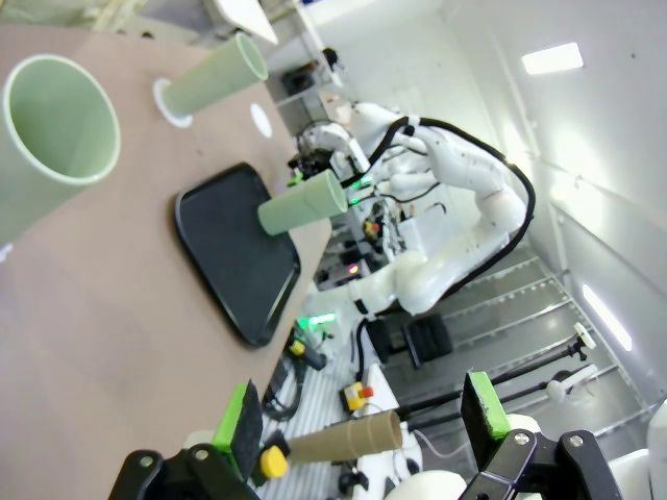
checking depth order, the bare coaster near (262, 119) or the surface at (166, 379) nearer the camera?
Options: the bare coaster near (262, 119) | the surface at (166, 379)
the surface at (166, 379)

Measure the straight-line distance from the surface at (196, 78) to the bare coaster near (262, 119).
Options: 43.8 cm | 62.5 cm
43.8 cm

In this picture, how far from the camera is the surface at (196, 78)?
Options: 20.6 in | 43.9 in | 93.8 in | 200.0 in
20.6 in

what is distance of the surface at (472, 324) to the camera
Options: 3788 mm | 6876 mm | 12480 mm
3788 mm

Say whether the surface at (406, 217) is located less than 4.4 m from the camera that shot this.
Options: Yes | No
Yes

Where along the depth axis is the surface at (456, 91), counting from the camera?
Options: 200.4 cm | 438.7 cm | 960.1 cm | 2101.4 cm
438.7 cm

